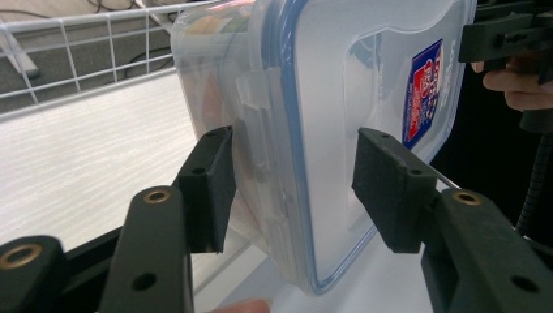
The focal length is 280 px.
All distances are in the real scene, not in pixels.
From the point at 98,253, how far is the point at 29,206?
0.383ft

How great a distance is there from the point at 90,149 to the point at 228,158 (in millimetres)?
125

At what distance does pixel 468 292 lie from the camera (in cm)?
5.2

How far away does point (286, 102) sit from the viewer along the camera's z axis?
0.291 ft

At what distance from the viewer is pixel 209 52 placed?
10.8 centimetres

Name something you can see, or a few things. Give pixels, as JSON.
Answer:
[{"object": "box", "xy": [339, 98]}]

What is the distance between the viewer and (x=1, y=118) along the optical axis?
167 millimetres

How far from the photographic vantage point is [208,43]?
0.350 ft

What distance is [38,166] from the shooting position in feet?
0.521

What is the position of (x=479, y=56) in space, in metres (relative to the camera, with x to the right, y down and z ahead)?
(0.132, -0.065, 0.183)

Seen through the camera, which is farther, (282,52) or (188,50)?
(188,50)

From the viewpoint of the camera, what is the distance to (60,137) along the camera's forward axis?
0.566 feet

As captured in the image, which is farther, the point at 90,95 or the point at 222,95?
the point at 90,95

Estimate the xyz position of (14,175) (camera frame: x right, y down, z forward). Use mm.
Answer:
(-142, 10, 153)

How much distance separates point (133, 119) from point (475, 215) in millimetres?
203

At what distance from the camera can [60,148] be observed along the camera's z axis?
0.169 metres

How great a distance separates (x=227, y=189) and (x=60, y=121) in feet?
0.494

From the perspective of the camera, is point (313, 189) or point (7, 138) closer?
point (313, 189)
